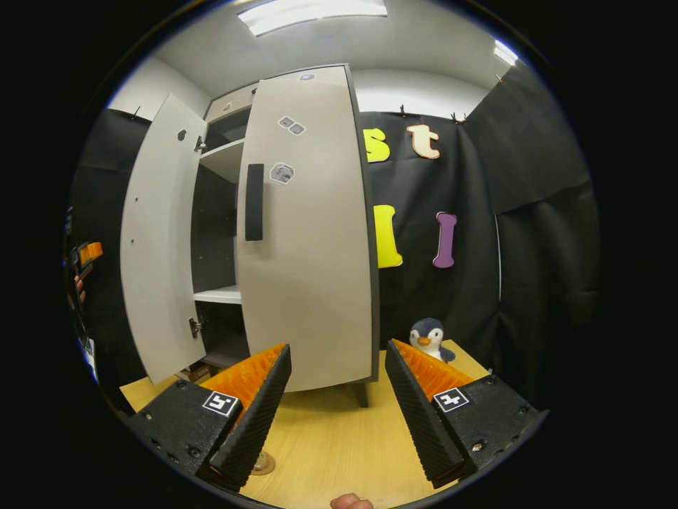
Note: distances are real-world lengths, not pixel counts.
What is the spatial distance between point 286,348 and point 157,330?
417 mm

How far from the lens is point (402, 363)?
108 mm

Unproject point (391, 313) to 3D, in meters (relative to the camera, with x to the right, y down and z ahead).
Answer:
(0.249, 0.309, 0.950)

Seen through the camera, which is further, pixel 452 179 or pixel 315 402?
pixel 452 179

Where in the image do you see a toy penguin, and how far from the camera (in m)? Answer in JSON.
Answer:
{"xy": [429, 338], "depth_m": 0.447}

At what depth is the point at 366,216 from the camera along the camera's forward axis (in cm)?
37.7

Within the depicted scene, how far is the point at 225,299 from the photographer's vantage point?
1.415 feet

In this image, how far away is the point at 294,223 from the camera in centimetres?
34.1

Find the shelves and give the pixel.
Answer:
(218,294)

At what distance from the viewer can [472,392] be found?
60 mm

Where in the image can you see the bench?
[330, 438]

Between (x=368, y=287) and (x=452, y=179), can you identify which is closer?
(x=368, y=287)

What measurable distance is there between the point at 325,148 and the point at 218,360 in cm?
63.4

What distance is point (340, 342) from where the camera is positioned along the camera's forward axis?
0.34 metres

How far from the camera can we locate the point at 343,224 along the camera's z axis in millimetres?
364

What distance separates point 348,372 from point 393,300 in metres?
0.65

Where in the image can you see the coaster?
(263, 464)

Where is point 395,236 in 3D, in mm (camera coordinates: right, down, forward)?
(258, -96, 951)

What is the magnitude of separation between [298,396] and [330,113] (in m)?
0.80

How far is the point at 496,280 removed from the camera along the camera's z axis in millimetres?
900
